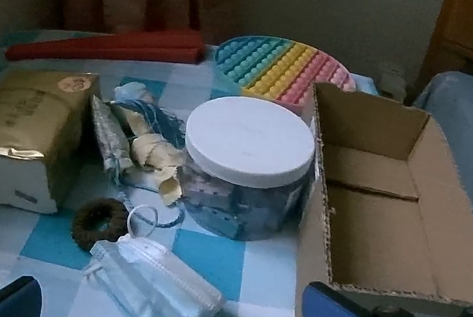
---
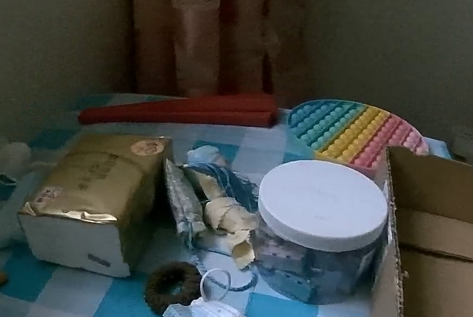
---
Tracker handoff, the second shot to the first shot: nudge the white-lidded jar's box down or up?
Up

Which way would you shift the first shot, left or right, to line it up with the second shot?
Right

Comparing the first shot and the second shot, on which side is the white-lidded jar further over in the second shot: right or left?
Right

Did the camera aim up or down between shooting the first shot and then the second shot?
Up

